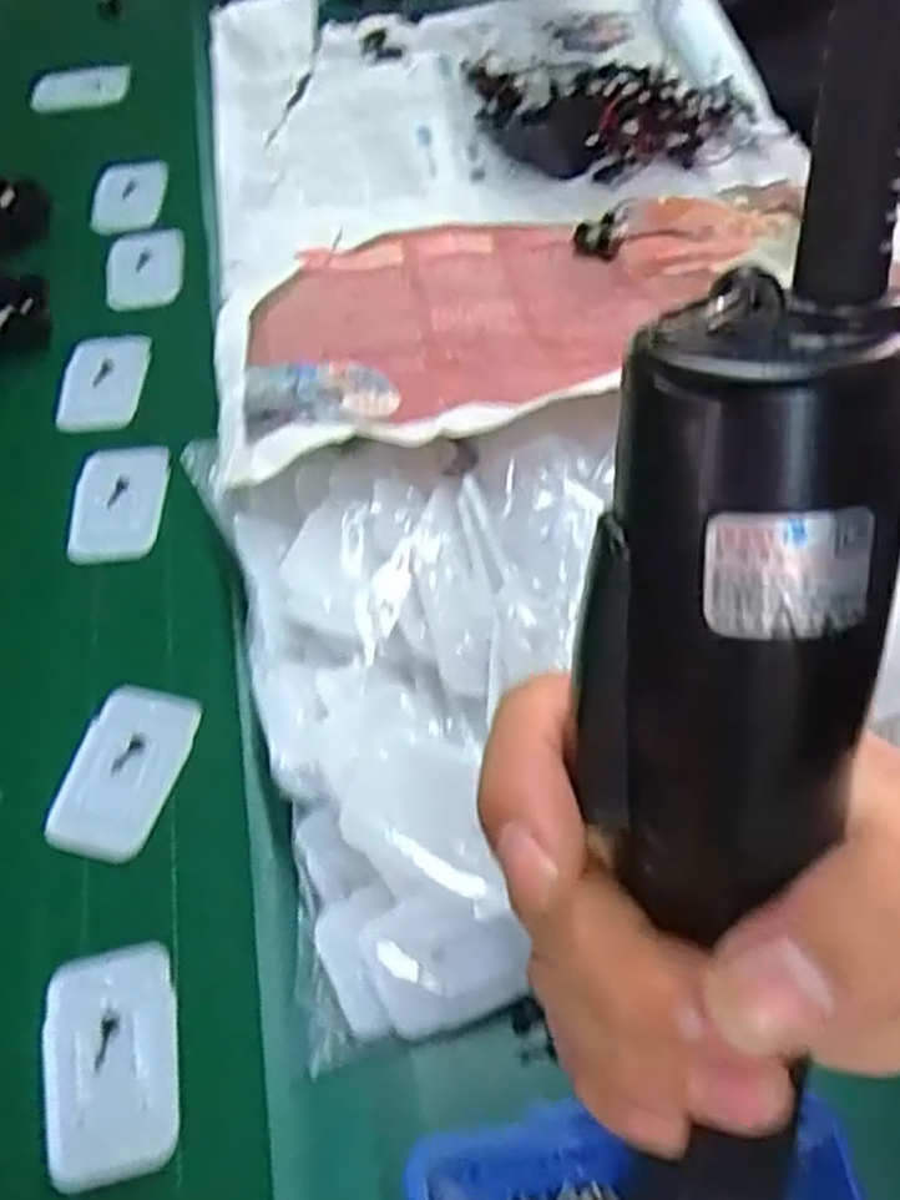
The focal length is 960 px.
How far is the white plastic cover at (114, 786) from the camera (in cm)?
39.9
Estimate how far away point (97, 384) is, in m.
0.53
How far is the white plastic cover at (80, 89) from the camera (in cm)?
74.2
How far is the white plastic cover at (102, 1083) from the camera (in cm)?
33.2
